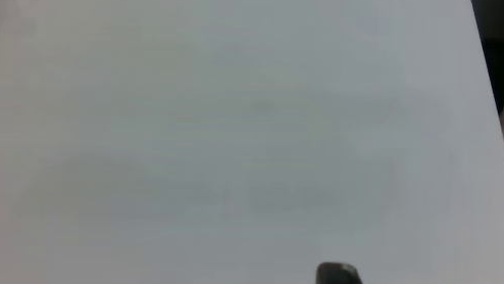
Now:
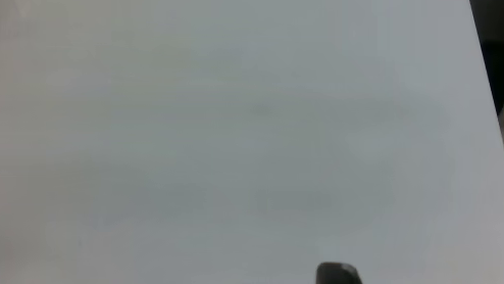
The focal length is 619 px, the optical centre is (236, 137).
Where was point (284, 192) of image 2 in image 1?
[284, 190]
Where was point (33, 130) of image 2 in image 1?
[32, 128]
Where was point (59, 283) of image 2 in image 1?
[59, 281]
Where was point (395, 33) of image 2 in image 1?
[396, 31]
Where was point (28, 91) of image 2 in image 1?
[27, 89]
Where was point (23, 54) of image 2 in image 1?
[23, 52]
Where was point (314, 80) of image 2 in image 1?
[315, 78]
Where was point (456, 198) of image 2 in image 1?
[457, 197]
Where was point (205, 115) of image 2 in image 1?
[205, 114]
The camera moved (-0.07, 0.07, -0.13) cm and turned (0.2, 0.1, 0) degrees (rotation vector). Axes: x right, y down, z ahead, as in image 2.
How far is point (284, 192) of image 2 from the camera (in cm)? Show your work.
In image 1: (284, 190)
Lens distortion: small
Without the rotation = (284, 190) rotated by (-0.2, -0.1, 0) degrees = (283, 192)
Parallax in x = 283 − 284 = -1 px, too small to triangulate
Depth ≈ 48.1 cm
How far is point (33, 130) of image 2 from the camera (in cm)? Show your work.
In image 1: (32, 128)
Lens distortion: small
Without the rotation = (32, 128) rotated by (-0.2, -0.1, 0) degrees = (31, 130)
Parallax in x = 31 − 33 = -2 px, too small to triangulate
Depth ≈ 50.3 cm
